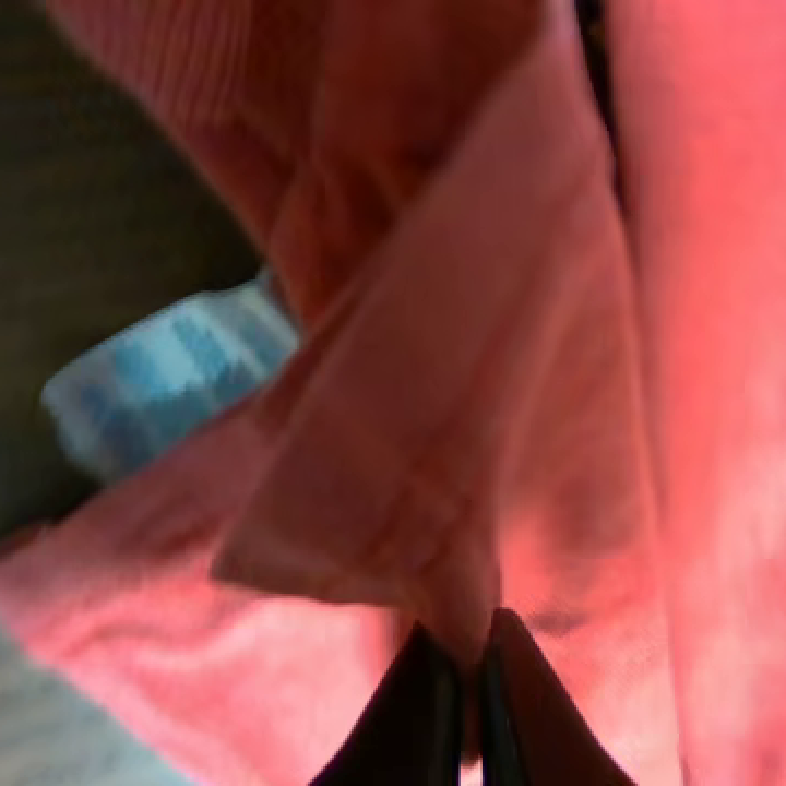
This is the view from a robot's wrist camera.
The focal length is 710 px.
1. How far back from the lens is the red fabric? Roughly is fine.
0.09 m
